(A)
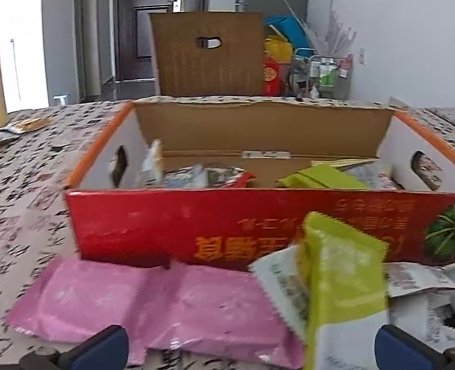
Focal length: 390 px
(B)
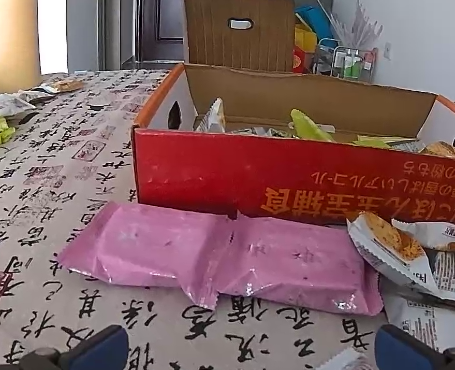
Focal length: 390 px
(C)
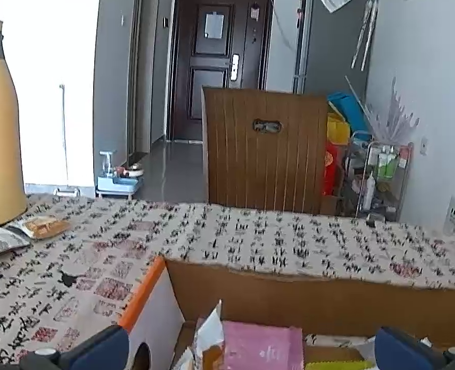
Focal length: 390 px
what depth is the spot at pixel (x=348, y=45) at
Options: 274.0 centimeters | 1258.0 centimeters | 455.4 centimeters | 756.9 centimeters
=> 274.0 centimeters
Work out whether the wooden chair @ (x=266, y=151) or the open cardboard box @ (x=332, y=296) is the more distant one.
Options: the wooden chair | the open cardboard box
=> the wooden chair
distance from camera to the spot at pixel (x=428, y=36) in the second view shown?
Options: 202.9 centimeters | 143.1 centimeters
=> 143.1 centimeters
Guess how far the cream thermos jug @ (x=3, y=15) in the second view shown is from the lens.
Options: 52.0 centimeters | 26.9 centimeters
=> 52.0 centimeters
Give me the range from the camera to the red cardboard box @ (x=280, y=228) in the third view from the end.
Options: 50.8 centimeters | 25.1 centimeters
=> 25.1 centimeters
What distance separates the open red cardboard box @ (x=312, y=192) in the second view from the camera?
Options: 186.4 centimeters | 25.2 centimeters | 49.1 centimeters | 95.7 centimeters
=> 25.2 centimeters
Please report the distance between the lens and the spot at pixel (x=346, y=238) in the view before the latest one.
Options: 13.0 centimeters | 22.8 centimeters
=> 22.8 centimeters
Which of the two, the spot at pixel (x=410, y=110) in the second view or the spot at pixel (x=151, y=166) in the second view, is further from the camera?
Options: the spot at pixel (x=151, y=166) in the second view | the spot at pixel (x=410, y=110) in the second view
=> the spot at pixel (x=410, y=110) in the second view
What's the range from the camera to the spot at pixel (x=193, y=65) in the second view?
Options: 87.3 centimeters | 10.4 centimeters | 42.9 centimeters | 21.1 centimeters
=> 42.9 centimeters
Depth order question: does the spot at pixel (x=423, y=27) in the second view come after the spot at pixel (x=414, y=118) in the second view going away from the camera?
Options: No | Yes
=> Yes
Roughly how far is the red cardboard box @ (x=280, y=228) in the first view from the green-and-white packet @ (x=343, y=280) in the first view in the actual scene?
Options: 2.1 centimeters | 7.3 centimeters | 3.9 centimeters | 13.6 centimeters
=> 7.3 centimeters
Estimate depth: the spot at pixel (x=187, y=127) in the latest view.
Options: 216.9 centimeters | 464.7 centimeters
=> 464.7 centimeters
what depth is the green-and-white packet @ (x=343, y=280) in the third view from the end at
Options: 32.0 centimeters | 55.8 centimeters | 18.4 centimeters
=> 18.4 centimeters
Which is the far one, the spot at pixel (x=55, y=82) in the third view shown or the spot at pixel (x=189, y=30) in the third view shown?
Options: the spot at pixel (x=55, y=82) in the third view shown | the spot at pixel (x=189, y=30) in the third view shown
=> the spot at pixel (x=189, y=30) in the third view shown
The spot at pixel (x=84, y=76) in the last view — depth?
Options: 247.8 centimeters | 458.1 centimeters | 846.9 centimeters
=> 247.8 centimeters
